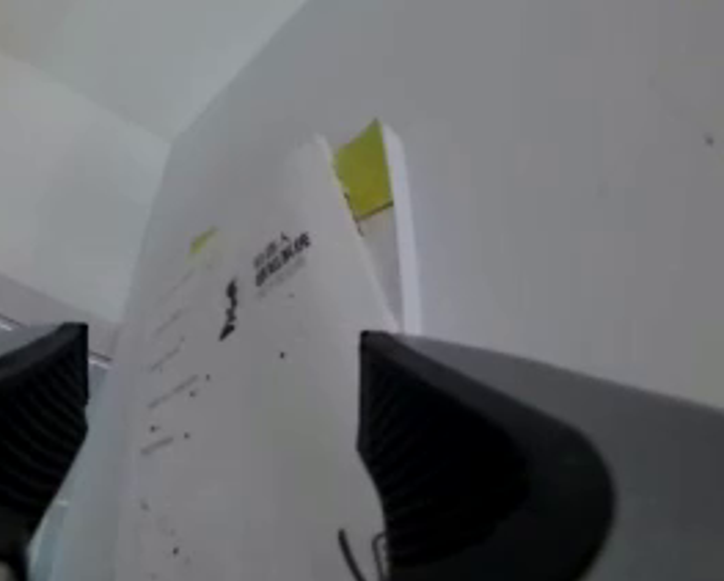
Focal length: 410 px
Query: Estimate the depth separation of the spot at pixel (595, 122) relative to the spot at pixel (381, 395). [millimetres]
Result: 61
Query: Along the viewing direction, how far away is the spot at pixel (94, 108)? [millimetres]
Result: 419
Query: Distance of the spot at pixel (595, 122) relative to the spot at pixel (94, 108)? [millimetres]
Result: 529
